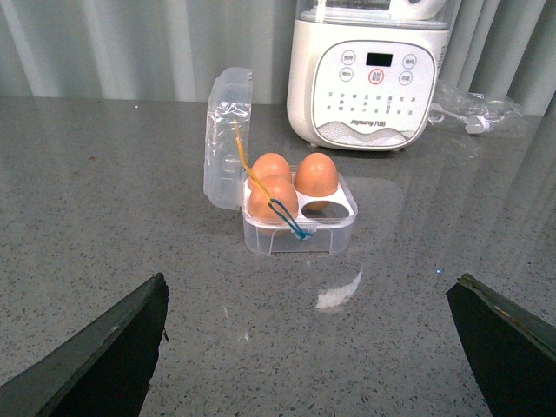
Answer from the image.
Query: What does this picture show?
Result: Between two dark gripper fingers, an open clear plastic carton holding three brown eggs sits on a speckled dark grey surface, with a white kitchen appliance and a pale curtain behind it.
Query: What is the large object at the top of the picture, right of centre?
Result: It is a white kitchen appliance with a small dark display and buttons on its front.
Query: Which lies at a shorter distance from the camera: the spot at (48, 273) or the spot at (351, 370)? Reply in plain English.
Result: The spot at (351, 370) is nearer.
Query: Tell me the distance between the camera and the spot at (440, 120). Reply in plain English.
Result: I'd estimate 24.5 in.
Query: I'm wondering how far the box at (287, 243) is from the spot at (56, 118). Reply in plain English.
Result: I get 20.8 in.
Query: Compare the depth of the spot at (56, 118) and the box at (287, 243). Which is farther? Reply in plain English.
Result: I'd go with the spot at (56, 118).
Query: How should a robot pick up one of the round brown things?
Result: Grip it gently around its sides and lift it slowly, because its shell can crack easily.
